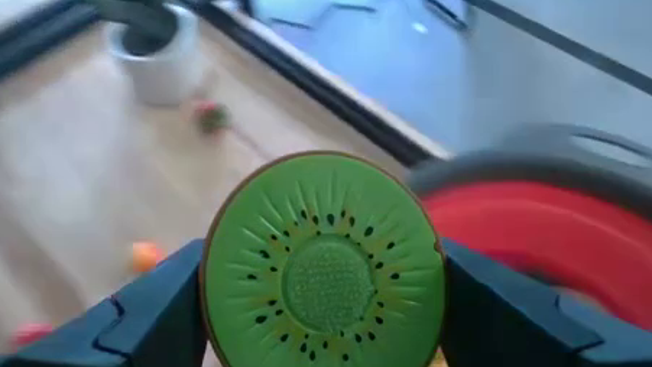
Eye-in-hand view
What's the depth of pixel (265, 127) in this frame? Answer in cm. 51.7
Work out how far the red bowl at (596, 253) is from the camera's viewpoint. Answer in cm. 24.7
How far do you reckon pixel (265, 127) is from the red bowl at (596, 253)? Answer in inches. 13.8
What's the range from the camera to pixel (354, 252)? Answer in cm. 8.8
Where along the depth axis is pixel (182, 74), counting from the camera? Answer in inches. 20.2
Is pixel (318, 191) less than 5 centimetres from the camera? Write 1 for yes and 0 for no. 0
